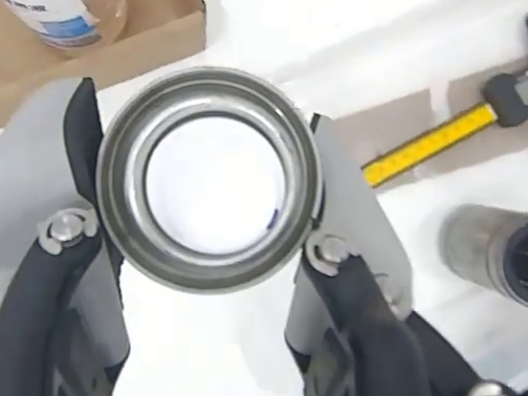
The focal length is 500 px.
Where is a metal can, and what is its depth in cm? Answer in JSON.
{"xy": [207, 167], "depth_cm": 10.4}
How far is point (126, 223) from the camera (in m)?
0.10
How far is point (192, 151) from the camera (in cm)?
10.4
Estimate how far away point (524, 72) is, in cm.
33.6
